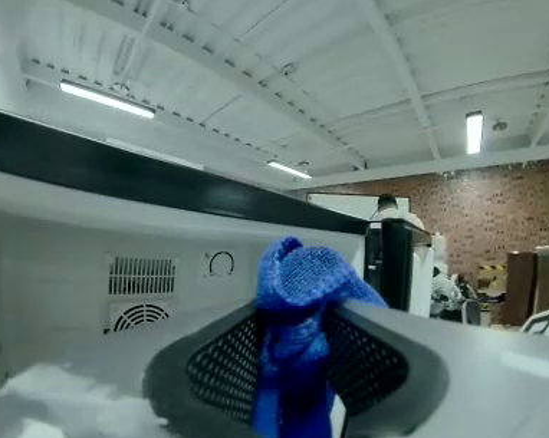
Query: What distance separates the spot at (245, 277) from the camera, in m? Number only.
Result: 0.387
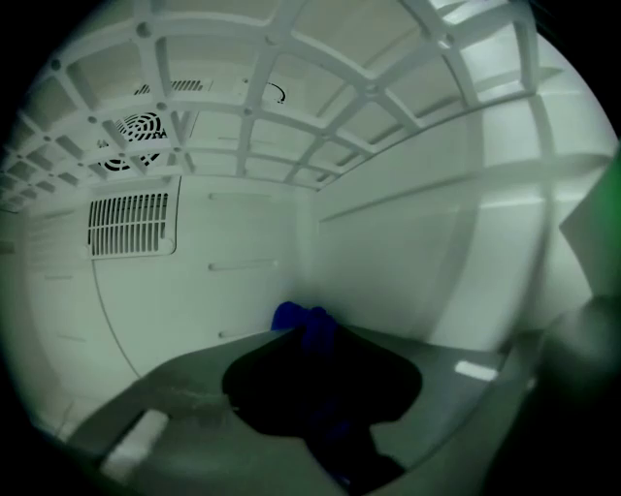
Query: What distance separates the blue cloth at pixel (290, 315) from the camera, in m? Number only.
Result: 0.112
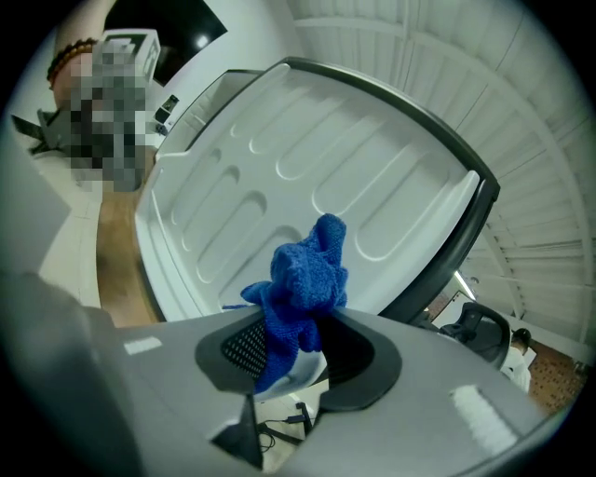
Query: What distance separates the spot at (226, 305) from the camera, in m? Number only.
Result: 0.157
